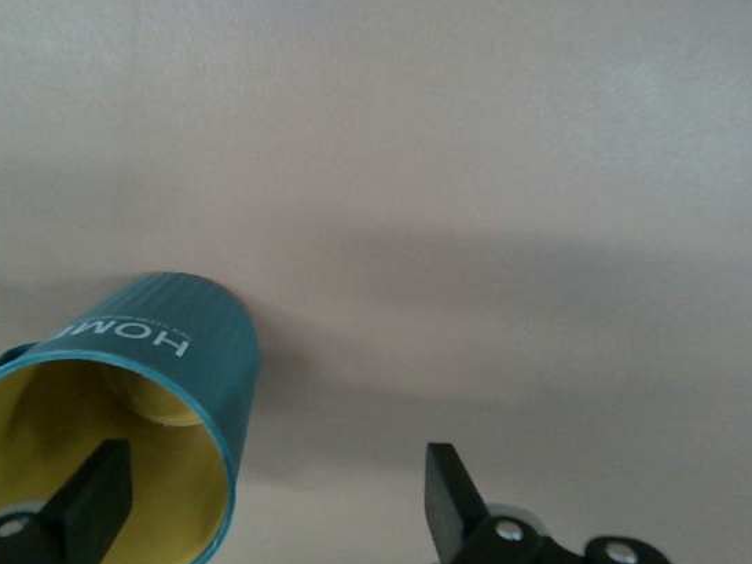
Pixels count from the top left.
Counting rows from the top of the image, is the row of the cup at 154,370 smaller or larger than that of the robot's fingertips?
Smaller.
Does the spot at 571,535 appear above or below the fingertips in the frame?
Below.
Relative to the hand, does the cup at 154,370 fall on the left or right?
Left.
